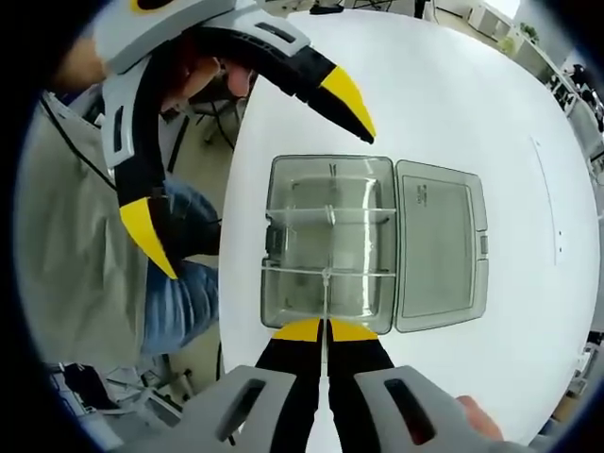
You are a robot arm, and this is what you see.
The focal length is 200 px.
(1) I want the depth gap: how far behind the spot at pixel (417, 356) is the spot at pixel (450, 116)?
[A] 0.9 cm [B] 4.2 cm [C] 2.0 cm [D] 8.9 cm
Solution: B
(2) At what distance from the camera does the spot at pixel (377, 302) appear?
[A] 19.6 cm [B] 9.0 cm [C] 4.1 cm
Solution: A
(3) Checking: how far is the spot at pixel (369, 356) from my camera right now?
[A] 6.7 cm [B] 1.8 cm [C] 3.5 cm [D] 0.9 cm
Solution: A
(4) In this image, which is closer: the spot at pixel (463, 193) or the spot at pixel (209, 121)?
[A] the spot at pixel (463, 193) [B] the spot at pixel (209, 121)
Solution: A
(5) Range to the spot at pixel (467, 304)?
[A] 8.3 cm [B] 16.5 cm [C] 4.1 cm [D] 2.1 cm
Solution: B
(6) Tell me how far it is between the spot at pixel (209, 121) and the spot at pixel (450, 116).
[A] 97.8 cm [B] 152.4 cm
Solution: B
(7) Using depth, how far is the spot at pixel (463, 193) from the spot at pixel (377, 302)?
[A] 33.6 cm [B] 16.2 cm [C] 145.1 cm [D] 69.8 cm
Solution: B
